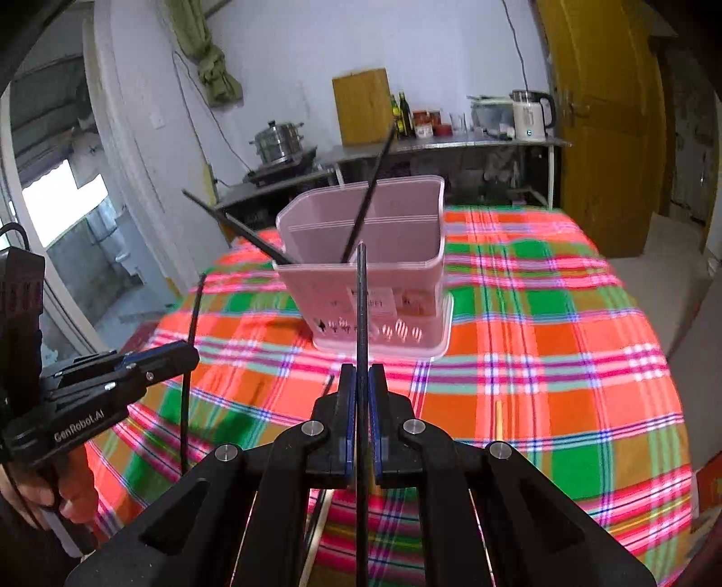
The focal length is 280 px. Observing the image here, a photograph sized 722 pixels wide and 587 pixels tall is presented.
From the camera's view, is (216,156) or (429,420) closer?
(429,420)

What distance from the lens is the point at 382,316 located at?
23.8 cm

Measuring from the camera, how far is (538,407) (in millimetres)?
181

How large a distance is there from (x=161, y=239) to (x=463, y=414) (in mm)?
1447

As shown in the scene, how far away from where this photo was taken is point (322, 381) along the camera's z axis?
0.866ft

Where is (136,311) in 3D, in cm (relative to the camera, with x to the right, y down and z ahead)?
(-221.2, 8.3, 211.4)

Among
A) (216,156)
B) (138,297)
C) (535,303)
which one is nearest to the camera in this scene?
(535,303)

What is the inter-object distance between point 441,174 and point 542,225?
1156 mm

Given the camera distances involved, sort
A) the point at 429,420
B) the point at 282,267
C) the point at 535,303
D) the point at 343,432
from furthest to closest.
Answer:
the point at 535,303
the point at 282,267
the point at 429,420
the point at 343,432

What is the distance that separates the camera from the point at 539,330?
23.8cm

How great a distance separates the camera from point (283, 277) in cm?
24.1

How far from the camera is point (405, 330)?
0.243 meters

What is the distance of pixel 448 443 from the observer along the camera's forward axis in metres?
0.071

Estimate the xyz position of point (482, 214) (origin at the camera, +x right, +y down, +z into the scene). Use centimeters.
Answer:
(23.2, -16.6, 46.9)

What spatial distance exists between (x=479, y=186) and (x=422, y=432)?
5.064 feet

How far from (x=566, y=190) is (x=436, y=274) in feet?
4.660

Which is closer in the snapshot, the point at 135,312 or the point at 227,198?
the point at 227,198

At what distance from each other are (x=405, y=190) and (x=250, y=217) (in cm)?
147.2

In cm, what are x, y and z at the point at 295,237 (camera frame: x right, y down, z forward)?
(-6.1, -6.4, 26.0)

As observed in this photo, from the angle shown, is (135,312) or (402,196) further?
(135,312)

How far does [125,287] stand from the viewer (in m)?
2.690

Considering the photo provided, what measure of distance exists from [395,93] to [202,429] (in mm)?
1657

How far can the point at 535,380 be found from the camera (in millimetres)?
200
